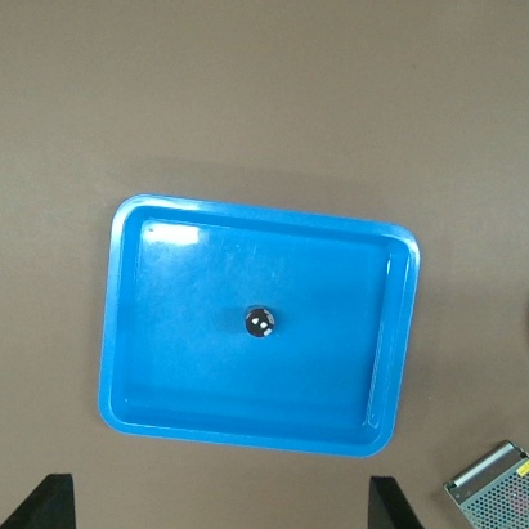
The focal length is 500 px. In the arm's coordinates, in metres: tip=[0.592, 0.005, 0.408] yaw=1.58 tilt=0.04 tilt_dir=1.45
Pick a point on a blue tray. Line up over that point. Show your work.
Blue tray: pixel (126, 335)
Spot straight below the gripper: (228, 335)
Offset right in the picture ≈ -0.114 m
Offset up in the picture ≈ 0.004 m
Picture right, in the arm's axes = (cos(yaw), sin(yaw)) = (cos(1.58), sin(1.58)) = (-0.009, 1.000)
Picture up, in the arm's axes = (-sin(yaw), cos(yaw)) = (-1.000, -0.009)
Move = offset right * picture right + offset up * picture up = -0.114 * (-0.009, 1.000) + 0.004 * (-1.000, -0.009) = (-0.003, -0.114) m
New position = tip + move = (0.592, 0.005) + (-0.003, -0.114) = (0.589, -0.109) m
Length of the move = sqrt((-0.003)^2 + (-0.114)^2) = 0.114 m
Lined up already (within 0.02 m)? 0.114 >= 0.02, so no
